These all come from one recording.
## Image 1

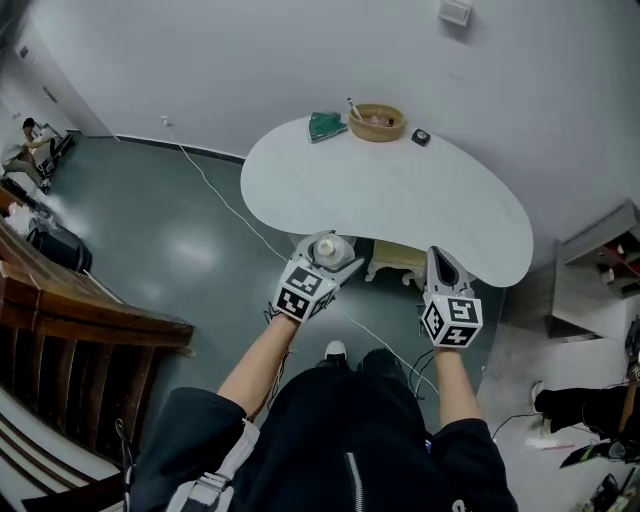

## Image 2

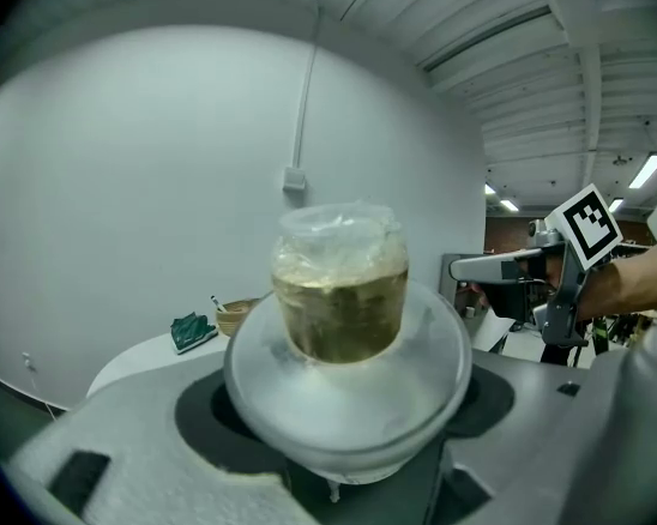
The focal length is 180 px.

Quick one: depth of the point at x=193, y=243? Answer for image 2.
622 millimetres
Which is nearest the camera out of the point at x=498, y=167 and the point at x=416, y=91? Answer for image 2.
the point at x=416, y=91
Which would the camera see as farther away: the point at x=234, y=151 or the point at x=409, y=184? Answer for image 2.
the point at x=409, y=184
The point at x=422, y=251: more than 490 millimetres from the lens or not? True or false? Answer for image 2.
true
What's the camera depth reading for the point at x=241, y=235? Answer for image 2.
690 millimetres
